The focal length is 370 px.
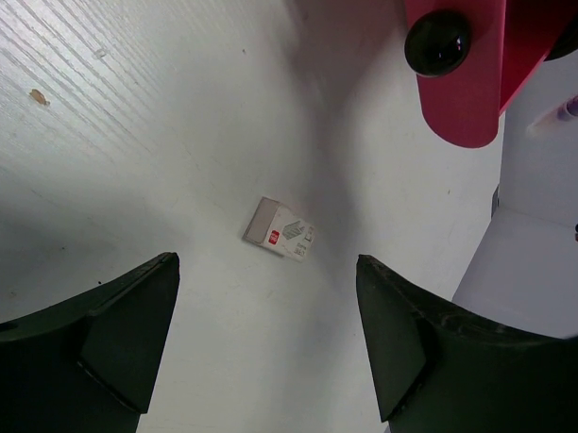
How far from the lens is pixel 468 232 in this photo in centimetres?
74.3

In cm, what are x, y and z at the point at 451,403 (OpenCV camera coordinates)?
(3.0, 3.4, 6.7)

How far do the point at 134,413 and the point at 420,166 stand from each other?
402 millimetres

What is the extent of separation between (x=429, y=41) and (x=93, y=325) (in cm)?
18.2

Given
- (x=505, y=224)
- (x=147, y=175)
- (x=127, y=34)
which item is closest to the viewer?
(x=127, y=34)

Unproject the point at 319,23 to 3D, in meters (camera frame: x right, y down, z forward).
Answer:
(0.019, -0.121, 0.231)

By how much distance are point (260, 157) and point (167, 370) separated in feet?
0.477

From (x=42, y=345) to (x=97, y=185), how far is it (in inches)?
4.32

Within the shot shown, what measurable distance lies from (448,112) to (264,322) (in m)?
0.200

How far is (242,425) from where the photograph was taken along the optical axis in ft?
1.044

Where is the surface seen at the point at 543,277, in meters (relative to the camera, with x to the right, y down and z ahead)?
(0.569, 0.137, 0.835)

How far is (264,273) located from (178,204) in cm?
10.0

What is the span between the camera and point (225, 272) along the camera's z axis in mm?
239

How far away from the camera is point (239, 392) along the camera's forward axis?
0.299m

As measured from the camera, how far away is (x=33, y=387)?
0.062 meters

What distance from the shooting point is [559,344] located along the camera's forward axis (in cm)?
4.2

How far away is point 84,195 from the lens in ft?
0.513

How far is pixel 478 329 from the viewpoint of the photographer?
0.075 meters

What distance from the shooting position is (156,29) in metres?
0.158

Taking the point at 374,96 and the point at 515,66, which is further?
the point at 374,96

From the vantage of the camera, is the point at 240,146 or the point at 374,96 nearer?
the point at 240,146

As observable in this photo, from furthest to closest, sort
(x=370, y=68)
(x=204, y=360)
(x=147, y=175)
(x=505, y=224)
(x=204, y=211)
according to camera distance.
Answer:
(x=505, y=224), (x=370, y=68), (x=204, y=360), (x=204, y=211), (x=147, y=175)

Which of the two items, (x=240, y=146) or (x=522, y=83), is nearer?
(x=240, y=146)
